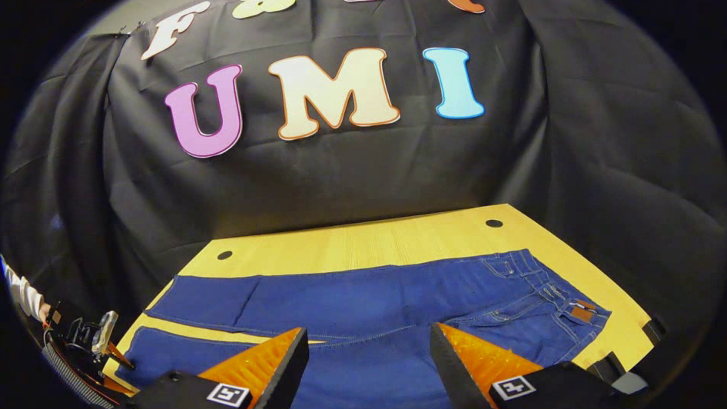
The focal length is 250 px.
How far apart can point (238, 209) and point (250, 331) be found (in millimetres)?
402

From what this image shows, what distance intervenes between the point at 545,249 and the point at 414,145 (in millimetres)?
444

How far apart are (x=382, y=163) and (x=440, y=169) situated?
0.165 meters

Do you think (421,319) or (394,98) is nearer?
(421,319)

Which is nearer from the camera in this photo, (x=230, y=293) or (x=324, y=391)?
(x=324, y=391)

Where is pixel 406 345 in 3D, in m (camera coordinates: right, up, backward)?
(0.061, -0.228, -0.295)

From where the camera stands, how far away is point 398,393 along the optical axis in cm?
21.7

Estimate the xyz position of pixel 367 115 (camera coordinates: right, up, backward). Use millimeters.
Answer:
(10, 253, -581)

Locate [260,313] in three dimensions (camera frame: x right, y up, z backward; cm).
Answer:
(-19.2, -22.3, -38.2)

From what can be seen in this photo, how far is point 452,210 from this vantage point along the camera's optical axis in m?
0.698

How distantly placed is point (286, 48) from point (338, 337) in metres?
0.760

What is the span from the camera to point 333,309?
0.388 meters

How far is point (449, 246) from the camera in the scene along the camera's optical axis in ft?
1.764

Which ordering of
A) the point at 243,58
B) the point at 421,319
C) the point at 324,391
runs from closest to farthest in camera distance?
the point at 324,391, the point at 421,319, the point at 243,58

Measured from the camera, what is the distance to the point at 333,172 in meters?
0.620

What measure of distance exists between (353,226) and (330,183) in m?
0.154

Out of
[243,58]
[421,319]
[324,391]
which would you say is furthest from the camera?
[243,58]

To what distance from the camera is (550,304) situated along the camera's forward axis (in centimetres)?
29.9

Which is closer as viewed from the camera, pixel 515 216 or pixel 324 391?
pixel 324 391

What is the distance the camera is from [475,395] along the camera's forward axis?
0.060 meters

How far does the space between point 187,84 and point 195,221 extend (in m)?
0.476

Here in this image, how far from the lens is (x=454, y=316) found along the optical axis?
1.108 ft

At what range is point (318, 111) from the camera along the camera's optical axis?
1.861 ft
